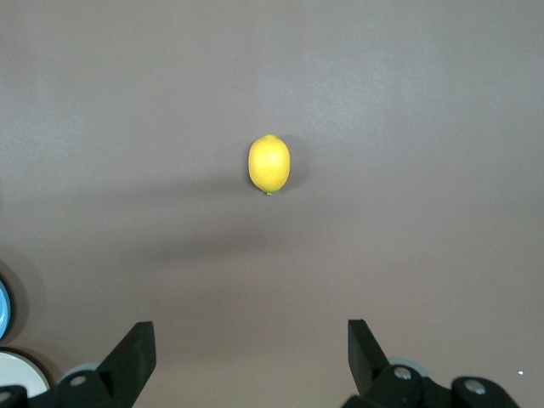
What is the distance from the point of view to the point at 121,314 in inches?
23.34

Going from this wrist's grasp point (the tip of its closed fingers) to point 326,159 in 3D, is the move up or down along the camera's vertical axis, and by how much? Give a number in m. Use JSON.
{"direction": "up", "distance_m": 0.133}

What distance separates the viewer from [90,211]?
0.556m

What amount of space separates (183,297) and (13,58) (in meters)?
0.469

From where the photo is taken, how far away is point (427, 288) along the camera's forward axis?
563 millimetres

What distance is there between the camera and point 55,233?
22.37 inches

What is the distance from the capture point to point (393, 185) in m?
0.530

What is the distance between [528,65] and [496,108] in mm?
71

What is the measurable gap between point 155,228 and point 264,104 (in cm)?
27.3

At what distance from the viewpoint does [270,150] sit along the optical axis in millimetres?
469

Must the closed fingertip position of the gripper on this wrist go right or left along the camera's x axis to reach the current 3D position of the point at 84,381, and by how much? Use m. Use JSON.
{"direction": "left", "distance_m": 0.049}

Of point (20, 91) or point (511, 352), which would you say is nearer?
point (20, 91)

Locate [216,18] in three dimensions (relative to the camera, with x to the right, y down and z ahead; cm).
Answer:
(-8.6, -27.9, 48.7)

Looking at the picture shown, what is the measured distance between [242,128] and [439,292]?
434 millimetres

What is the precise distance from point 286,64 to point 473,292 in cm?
49.2

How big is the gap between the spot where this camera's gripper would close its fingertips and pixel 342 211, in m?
0.399

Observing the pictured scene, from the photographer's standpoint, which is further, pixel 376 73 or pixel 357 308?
pixel 357 308

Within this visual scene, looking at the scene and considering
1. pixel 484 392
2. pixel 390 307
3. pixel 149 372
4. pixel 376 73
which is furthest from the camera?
pixel 390 307

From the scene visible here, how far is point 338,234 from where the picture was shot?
548mm

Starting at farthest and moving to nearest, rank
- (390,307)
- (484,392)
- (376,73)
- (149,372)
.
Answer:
(390,307)
(376,73)
(149,372)
(484,392)

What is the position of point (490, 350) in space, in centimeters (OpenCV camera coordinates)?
(38.8, 26.0, 58.3)

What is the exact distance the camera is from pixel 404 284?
0.563m

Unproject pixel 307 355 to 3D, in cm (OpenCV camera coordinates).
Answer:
(6.0, 27.3, 59.5)

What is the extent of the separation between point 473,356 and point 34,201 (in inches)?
32.13

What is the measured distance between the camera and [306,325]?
0.583 meters

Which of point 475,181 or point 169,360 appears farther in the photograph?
point 169,360

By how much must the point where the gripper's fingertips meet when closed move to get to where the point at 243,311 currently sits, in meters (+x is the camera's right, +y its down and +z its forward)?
(-0.043, 0.128, 0.418)
